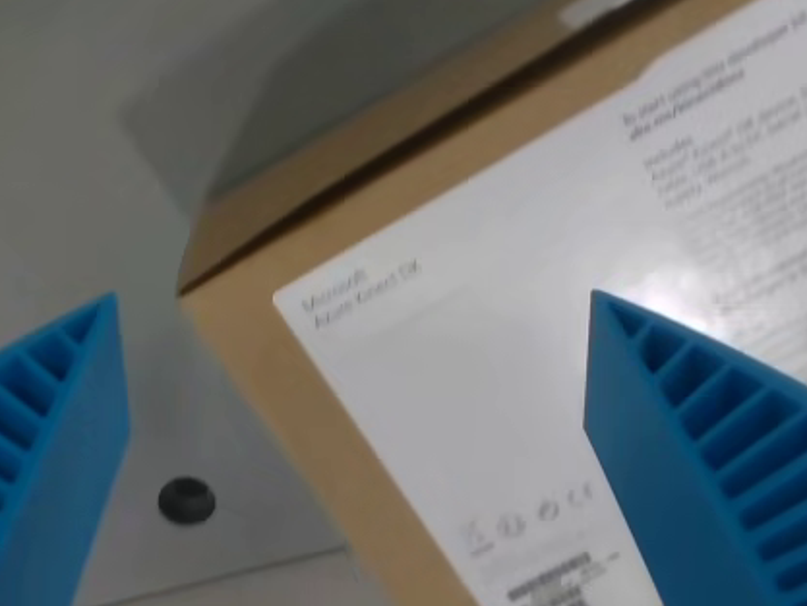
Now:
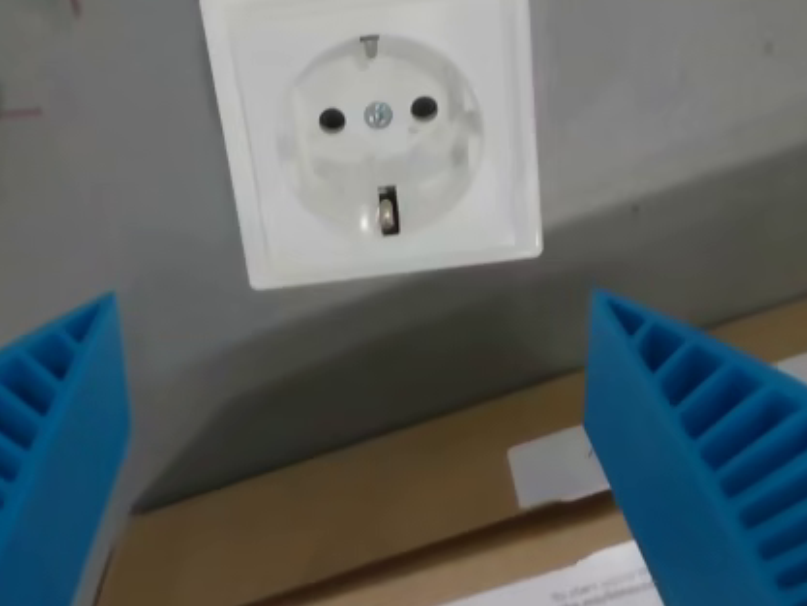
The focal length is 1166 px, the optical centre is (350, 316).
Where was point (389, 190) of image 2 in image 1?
out of view
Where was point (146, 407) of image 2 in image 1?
[201, 80]
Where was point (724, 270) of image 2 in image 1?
out of view
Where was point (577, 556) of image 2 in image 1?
[639, 68]
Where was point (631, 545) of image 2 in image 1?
[694, 41]
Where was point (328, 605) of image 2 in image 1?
[401, 172]
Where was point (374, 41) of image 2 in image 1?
out of view
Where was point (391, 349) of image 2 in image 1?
out of view
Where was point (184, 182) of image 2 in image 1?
out of view
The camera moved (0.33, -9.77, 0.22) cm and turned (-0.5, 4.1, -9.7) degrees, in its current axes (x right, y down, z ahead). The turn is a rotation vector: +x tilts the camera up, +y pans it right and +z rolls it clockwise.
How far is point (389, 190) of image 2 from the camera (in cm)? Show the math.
In image 1: out of view, so can't triangulate
Depth ≈ 24.2 cm
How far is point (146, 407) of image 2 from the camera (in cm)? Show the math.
In image 1: (201, 80)
Lens distortion: small
With the camera's turn undone = (201, 80) rotated by (0.5, -4.1, 9.7) degrees = (159, 38)
Shift in y = 38 - 407 = -369 px
Pixels from centre = 38 - 316 = -278 px
Depth = (focal length · move down - pixels from centre · move ahead) / shift = (1166 · (-9.77) - (-278) · 0.22) / (-369) = (-11391.82 - (-61.16)) / (-369) = -11330.66 / (-369) = 30.7 cm
